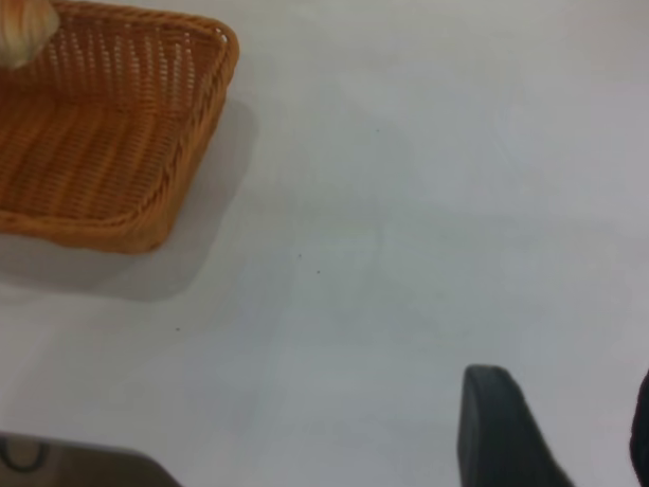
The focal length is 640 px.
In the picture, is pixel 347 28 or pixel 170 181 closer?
pixel 170 181

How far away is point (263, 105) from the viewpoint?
1.830ft

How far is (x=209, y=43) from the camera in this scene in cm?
48.5

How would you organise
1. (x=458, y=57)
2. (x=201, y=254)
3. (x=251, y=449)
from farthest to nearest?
(x=458, y=57), (x=201, y=254), (x=251, y=449)

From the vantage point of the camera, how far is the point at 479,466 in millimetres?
88

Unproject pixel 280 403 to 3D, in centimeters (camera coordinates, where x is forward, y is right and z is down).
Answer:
(42.3, -2.9, 10.6)

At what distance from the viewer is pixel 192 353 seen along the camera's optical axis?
443 millimetres

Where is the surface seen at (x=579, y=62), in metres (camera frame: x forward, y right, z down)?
(0.574, 0.223, -0.158)

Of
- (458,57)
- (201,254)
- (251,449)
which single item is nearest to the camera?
(251,449)

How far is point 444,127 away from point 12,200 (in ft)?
1.14

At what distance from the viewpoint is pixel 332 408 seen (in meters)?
0.42

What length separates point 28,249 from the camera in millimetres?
489

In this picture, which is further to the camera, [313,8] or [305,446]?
[313,8]

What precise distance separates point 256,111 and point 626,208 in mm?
305

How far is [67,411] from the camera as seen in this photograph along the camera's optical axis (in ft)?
1.39

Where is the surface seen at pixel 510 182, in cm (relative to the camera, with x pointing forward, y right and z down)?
(51.0, 14.6, -4.8)

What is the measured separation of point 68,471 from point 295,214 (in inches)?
9.33

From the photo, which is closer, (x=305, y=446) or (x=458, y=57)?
(x=305, y=446)

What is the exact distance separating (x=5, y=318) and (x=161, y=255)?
0.381 feet

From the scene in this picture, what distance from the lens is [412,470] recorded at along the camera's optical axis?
1.313 feet

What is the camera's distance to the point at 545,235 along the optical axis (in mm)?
485

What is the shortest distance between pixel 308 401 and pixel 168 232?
165 mm

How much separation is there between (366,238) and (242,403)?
15.3cm
